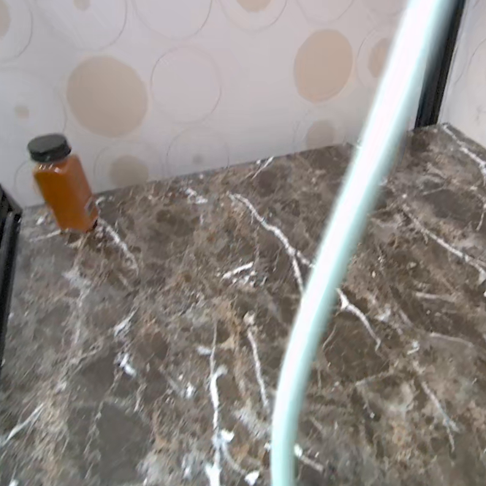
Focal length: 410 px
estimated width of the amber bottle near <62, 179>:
51 mm
